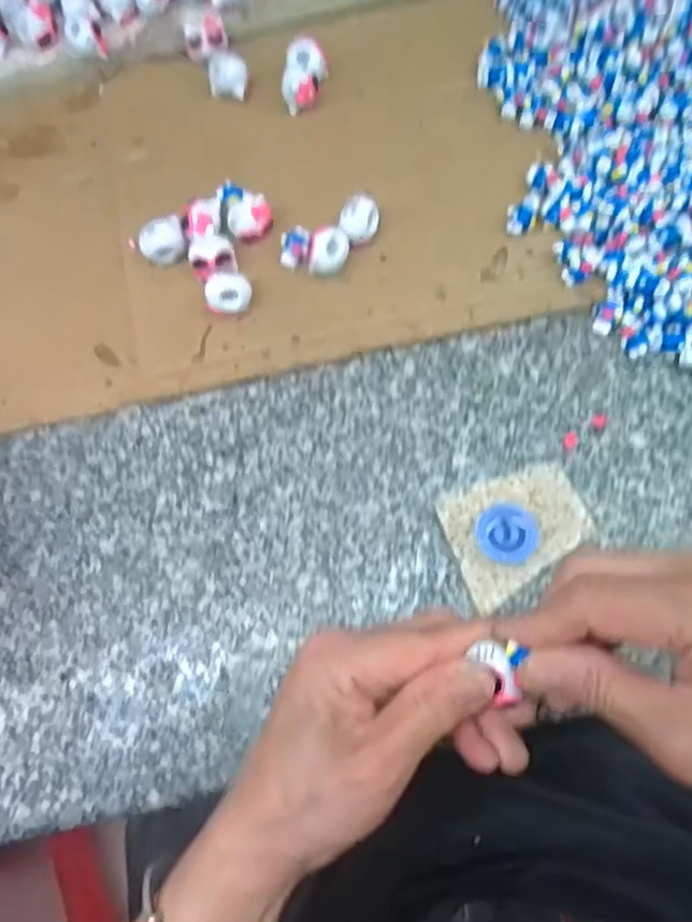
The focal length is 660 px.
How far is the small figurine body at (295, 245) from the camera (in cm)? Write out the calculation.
Endpoints: (296, 225), (295, 269)
Physical size ≈ 2.6 cm
Apparent size = √((296 − 295)² + (269 − 225)²) = 44 px
Distance from the camera = focal length × physical size ÷ apparent size = 660 × 2.6 ÷ 44 = 39.0 cm
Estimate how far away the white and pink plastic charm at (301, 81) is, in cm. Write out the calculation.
Endpoints: (308, 36), (295, 115)
Physical size ≈ 5.0 cm
Apparent size = √((308 − 295)² + (115 − 36)²) = 80 px
Distance from the camera = focal length × physical size ÷ apparent size = 660 × 5.0 ÷ 80 = 41.2 cm
